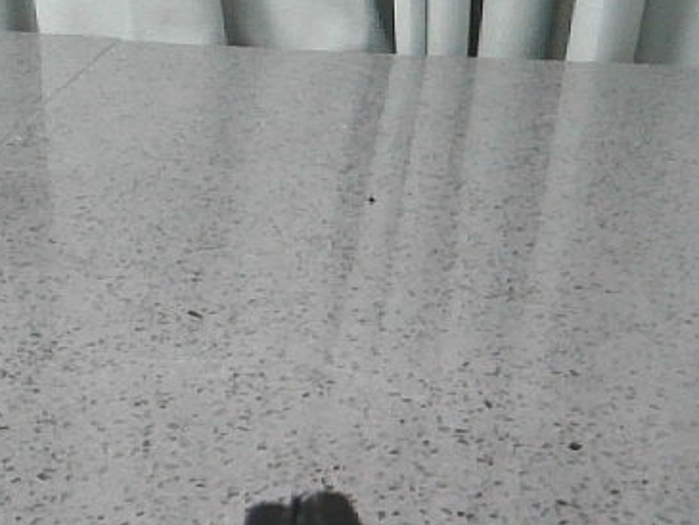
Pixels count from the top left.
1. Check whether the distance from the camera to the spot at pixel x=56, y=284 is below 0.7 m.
yes
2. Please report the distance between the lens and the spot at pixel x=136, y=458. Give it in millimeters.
Roughly 237 mm.
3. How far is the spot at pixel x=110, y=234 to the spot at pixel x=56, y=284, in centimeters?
Roughly 4.2 cm.
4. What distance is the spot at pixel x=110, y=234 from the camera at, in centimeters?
Estimated at 35.8 cm.
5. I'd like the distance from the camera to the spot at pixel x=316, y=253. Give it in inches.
Roughly 13.9 in from the viewpoint.
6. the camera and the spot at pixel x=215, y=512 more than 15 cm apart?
yes
